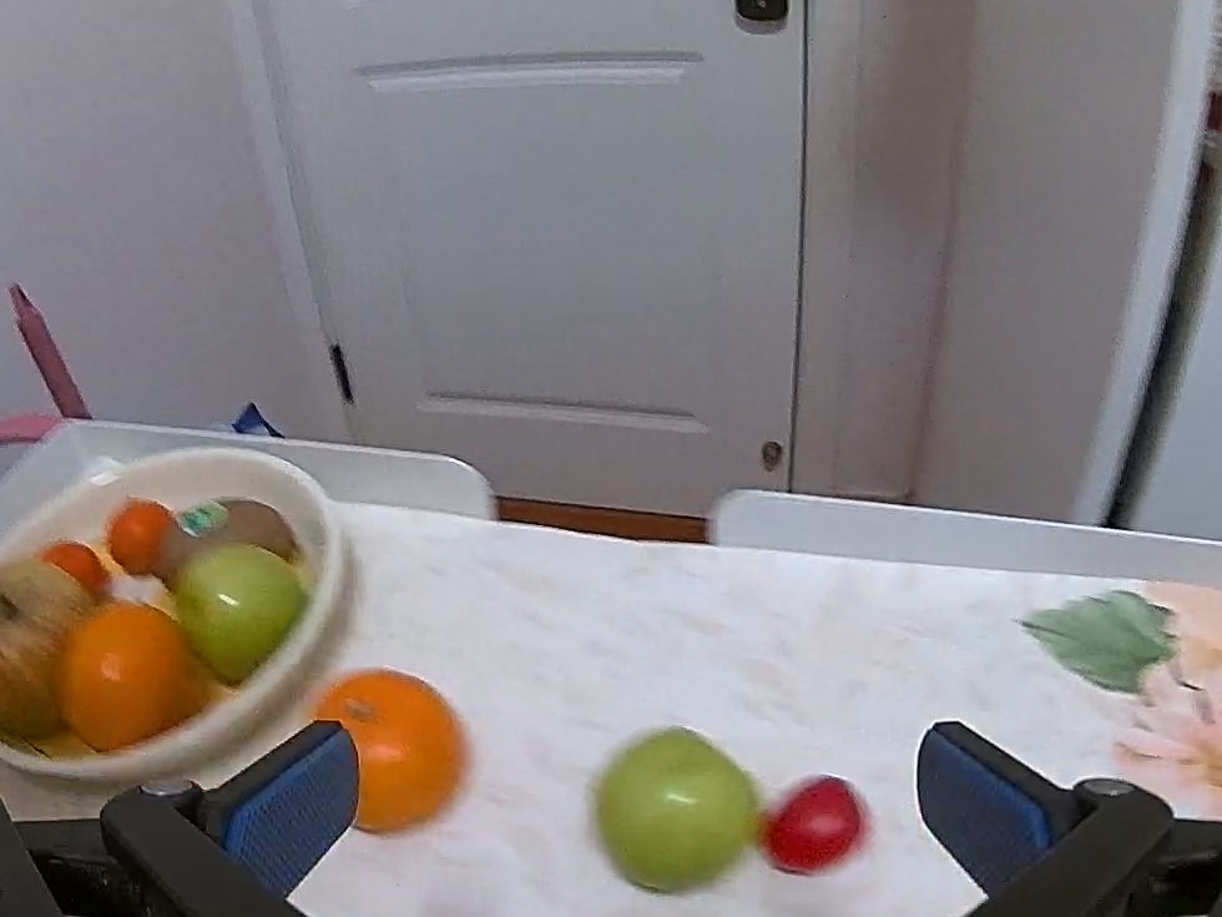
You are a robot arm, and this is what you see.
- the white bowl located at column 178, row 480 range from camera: 44 cm
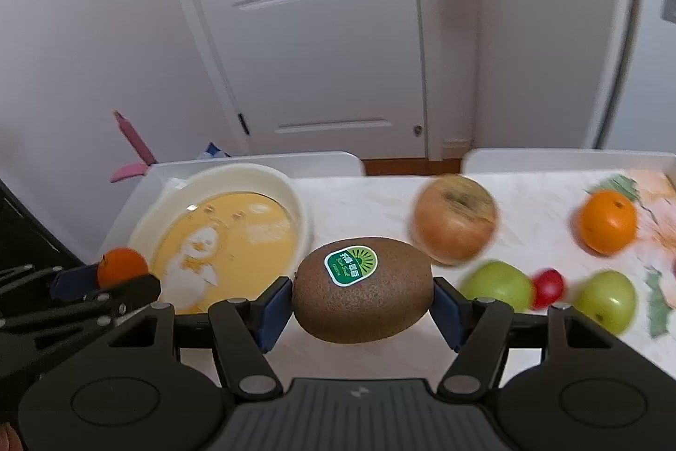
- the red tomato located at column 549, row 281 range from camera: 24 cm
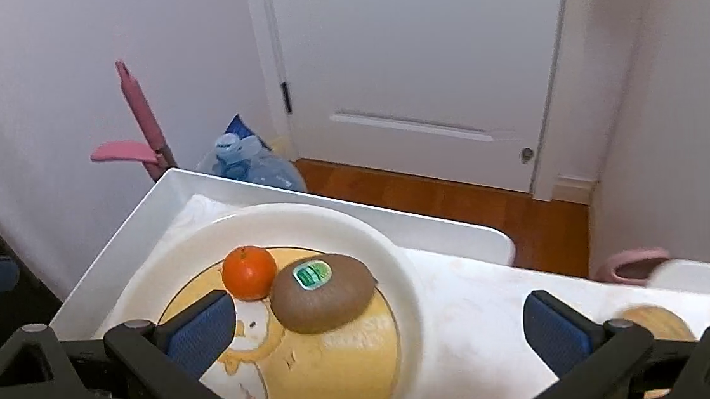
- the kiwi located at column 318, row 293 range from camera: 27 cm
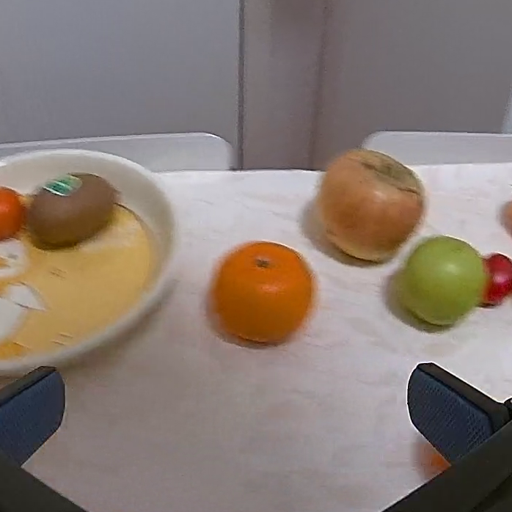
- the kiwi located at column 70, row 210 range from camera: 34 cm
